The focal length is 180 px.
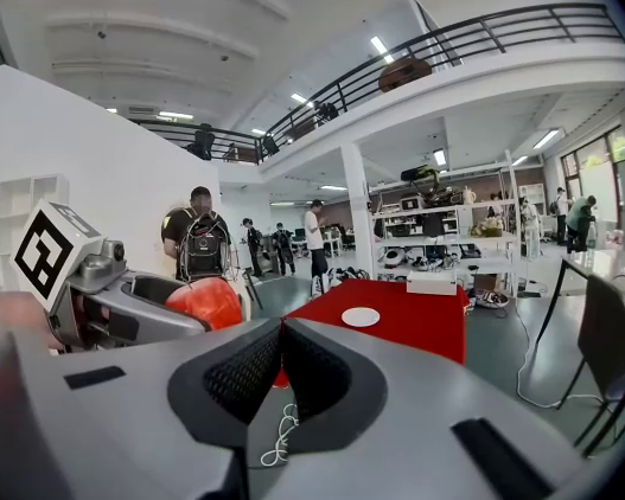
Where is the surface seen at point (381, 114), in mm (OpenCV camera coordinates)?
(1036, -1885, 2094)

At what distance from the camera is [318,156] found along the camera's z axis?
296.5cm

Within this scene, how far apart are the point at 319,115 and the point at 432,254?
3204 millimetres

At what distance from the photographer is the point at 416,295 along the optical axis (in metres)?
0.846

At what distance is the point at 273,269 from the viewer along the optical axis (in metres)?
5.411

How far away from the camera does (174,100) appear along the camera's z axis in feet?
11.822

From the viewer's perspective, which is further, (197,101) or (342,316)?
(197,101)

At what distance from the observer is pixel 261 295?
10.436 feet

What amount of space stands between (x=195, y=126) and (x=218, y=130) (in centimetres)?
56.1

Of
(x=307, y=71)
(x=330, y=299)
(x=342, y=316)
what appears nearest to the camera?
(x=342, y=316)

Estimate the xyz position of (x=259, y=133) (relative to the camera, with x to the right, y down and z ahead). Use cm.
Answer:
(-209.4, -478.9, 621.7)

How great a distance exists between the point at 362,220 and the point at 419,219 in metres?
1.015

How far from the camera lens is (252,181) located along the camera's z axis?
387.3 centimetres

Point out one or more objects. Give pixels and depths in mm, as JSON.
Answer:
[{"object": "plate", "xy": [361, 316], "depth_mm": 749}]

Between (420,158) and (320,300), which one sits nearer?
(320,300)

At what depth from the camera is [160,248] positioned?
4.699 ft

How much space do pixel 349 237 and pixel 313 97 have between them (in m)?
5.533

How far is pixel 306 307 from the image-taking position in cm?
92.0
